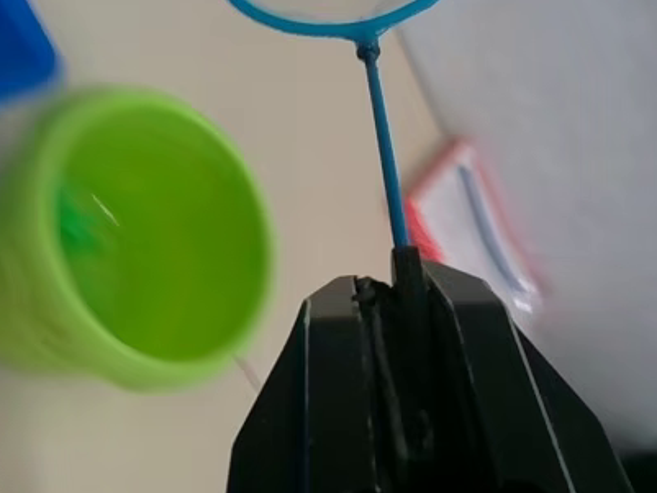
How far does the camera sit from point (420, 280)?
About 8.4 cm.

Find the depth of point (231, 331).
The camera is 26.0 cm from point (231, 331).

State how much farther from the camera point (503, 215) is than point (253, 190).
Roughly 38.1 cm.

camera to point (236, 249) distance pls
Roughly 28.0 cm.

